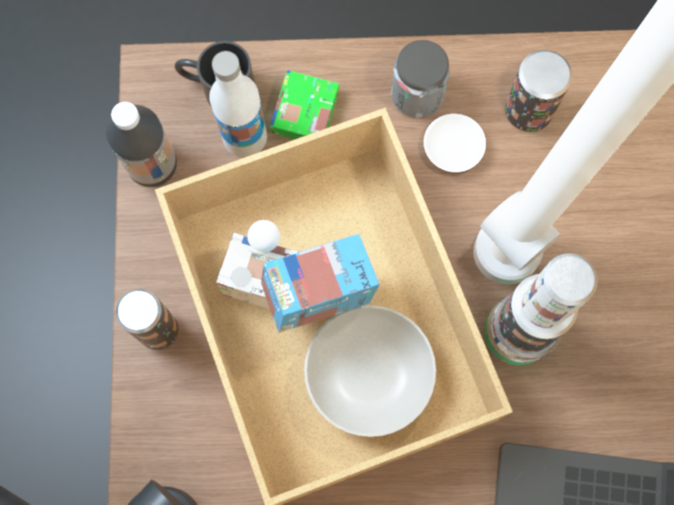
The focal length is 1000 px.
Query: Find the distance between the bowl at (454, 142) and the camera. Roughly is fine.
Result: 135 cm
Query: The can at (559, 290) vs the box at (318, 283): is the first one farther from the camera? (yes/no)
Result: no
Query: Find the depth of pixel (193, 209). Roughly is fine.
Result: 131 cm
